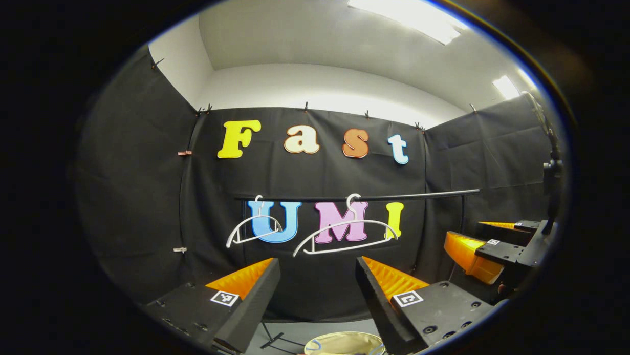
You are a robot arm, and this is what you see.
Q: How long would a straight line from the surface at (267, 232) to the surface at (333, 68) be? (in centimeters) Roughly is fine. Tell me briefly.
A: About 199 cm, straight-line.
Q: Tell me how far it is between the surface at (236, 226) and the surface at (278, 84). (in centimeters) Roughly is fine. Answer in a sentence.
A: The distance is about 137 cm.
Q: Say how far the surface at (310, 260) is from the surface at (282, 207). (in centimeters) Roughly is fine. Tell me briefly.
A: Estimated: 39 cm.
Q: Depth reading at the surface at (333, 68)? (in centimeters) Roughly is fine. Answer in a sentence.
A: The depth is 151 cm.
